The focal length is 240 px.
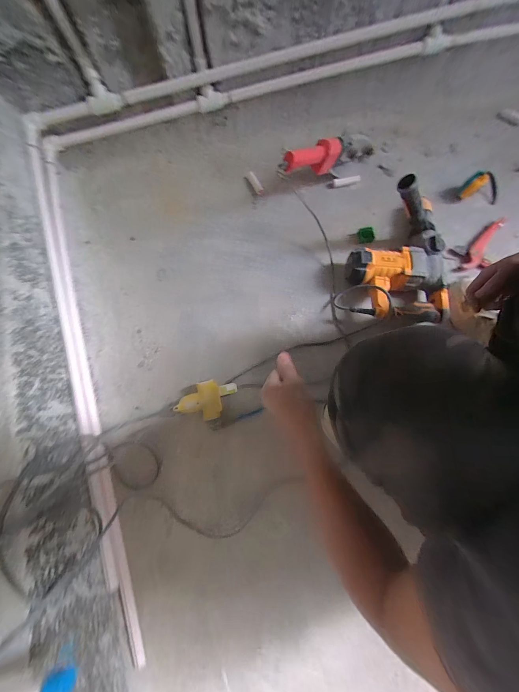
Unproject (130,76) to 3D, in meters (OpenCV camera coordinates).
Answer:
(-0.286, -0.596, 0.543)

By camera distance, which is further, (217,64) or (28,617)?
(217,64)

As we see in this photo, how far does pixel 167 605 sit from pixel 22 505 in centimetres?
36.0

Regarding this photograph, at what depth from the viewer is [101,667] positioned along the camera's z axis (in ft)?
1.279

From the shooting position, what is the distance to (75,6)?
0.435 meters

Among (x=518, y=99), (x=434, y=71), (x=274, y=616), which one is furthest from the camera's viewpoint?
(x=518, y=99)

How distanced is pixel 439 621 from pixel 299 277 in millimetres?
641

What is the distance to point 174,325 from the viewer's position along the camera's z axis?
656 mm

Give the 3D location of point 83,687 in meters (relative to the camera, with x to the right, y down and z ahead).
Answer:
(-0.253, 0.493, 0.353)

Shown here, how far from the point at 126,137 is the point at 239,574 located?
1090mm

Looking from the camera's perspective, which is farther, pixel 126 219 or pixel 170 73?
pixel 126 219

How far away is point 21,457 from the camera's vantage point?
36.0 centimetres

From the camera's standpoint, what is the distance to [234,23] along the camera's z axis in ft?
1.674

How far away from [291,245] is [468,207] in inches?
21.47

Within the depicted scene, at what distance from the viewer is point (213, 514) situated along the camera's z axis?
545 millimetres

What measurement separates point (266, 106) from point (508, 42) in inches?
27.61

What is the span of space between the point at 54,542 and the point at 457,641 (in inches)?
19.70

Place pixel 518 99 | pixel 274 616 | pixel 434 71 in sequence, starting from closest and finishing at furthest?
pixel 274 616, pixel 434 71, pixel 518 99

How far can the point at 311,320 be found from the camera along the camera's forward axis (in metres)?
0.652

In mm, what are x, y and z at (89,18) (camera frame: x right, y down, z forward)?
(-314, -603, 452)

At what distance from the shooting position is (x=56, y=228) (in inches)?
22.39

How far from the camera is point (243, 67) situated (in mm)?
570
